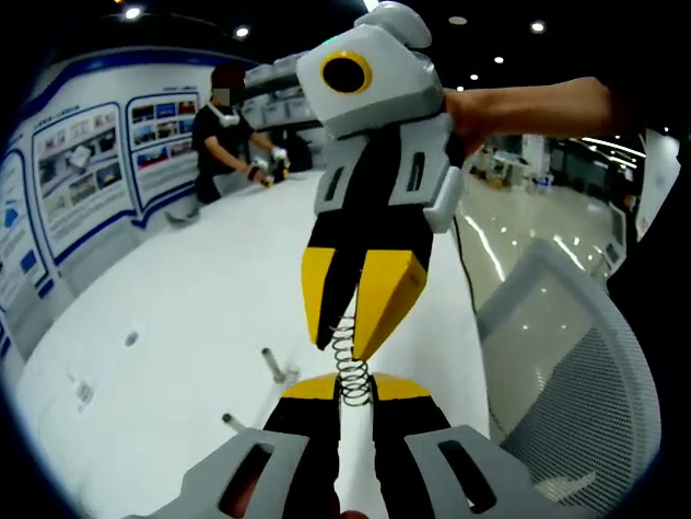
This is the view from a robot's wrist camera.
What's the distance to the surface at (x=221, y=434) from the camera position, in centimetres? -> Approximately 18.0 cm.
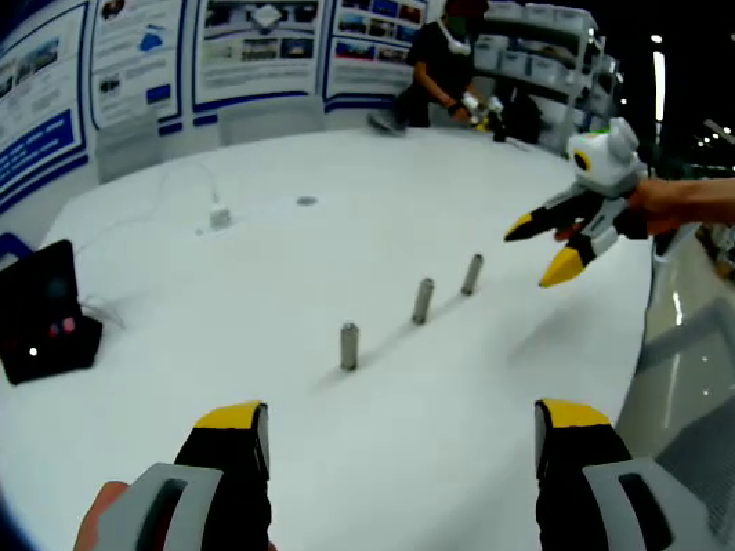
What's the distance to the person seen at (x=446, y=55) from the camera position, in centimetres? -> Approximately 116.9 cm.
